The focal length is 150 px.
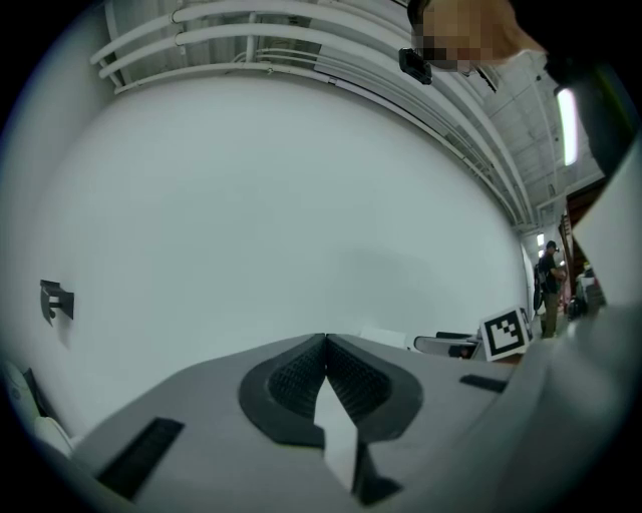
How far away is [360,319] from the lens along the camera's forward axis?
37.6cm

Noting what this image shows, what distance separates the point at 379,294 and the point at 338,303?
0.132m

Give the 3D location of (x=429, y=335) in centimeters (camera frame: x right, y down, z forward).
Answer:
(39.0, 28.3, 43.8)

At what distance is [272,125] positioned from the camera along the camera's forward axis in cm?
46.6

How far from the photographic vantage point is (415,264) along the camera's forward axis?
48.6 centimetres

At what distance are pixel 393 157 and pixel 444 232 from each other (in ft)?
1.473

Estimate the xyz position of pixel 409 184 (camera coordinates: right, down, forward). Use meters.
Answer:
(0.413, -0.335, 0.608)

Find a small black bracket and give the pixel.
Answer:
[56, 300]

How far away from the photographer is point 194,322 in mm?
260

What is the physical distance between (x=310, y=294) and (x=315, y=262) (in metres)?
0.081

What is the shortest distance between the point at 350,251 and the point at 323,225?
105 mm

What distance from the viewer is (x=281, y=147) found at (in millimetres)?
446

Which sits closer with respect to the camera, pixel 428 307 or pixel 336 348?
pixel 336 348

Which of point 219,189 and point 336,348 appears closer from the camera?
point 336,348

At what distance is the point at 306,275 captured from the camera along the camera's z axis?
14.34 inches

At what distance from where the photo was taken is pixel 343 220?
436mm

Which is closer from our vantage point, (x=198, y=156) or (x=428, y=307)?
(x=198, y=156)

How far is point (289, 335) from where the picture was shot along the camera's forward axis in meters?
0.317
